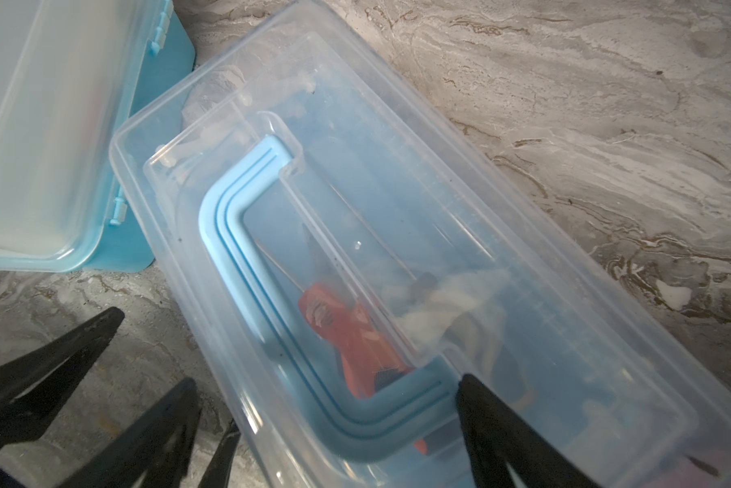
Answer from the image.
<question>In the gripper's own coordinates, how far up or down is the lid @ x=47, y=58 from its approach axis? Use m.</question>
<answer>Up by 0.11 m</answer>
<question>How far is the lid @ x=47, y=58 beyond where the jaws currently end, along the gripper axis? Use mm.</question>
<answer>145 mm</answer>
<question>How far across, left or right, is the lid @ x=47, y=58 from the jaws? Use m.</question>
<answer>Left by 0.19 m</answer>
